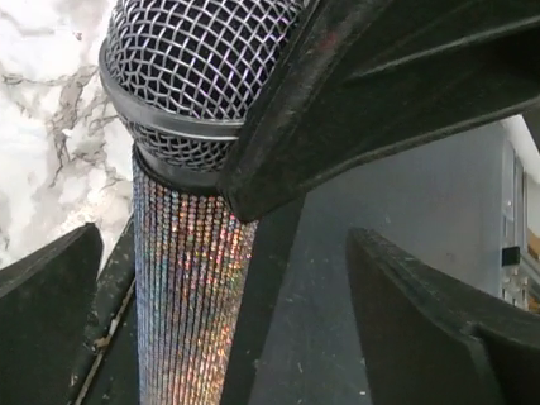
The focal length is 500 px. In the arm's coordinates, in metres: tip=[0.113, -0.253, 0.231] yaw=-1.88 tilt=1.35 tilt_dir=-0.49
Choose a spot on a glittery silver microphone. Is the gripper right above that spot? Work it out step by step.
Glittery silver microphone: pixel (202, 20)
Spot straight below the gripper: (226, 240)
Gap right in the picture ≈ -0.042 m
Gap up in the picture ≈ 0.027 m
Picture right, in the arm's axes = (cos(yaw), sin(yaw)) = (cos(-1.88), sin(-1.88)) = (-0.304, -0.953)
Picture up, in the arm's axes = (-sin(yaw), cos(yaw)) = (0.953, -0.304)
Move = gap right × picture right + gap up × picture up = -0.042 × (-0.304, -0.953) + 0.027 × (0.953, -0.304) = (0.038, 0.032) m
New position = tip + move = (0.113, -0.253) + (0.038, 0.032) = (0.151, -0.221) m
Distance to move = √(0.038² + 0.032²) = 0.050 m
Lined up (within 0.02 m)? 0.050 ≥ 0.02, so no
